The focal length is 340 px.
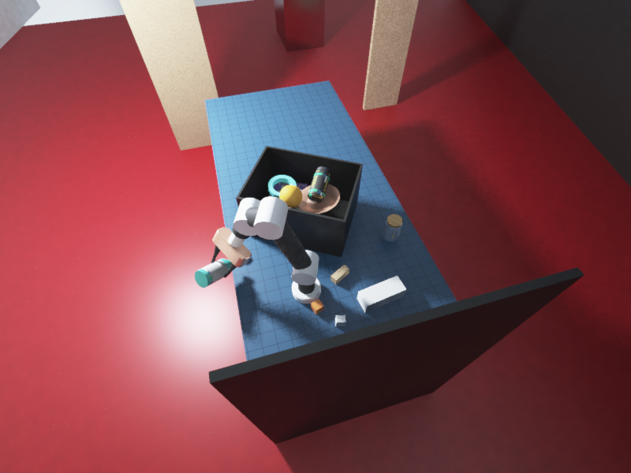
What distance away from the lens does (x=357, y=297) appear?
119.2 centimetres

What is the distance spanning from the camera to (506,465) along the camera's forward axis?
1447mm

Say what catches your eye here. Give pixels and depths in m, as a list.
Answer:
- block (381, 294): 1.154 m
- jar (392, 228): 1.282 m
- bottle (212, 273): 1.119 m

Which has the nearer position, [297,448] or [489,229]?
[297,448]

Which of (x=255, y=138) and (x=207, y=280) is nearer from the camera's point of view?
(x=207, y=280)

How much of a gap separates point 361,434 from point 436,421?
353 mm

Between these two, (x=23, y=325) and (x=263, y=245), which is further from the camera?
(x=23, y=325)

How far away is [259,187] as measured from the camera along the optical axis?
137.3cm

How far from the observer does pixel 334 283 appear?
1.239 meters

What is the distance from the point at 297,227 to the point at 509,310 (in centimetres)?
71.8

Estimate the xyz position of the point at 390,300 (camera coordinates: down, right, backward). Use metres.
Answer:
(0.226, 0.265, -1.186)

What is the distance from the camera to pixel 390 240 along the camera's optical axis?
134.2cm

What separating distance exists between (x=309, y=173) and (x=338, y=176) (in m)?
0.126

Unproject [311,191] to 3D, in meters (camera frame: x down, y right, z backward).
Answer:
(-0.162, -0.016, -1.227)

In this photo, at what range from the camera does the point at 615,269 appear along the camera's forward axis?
202.2cm

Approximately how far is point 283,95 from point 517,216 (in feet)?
5.648

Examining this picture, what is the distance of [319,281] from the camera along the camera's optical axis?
120.7 centimetres

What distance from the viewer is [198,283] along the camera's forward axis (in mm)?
1129
